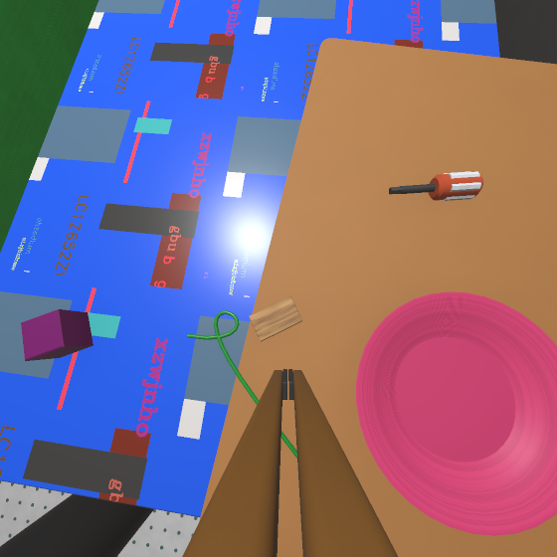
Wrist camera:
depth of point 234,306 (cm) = 24.1
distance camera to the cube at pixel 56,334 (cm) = 20.9
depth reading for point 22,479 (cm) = 21.5
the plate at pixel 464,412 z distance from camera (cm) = 20.7
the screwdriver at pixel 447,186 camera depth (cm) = 23.3
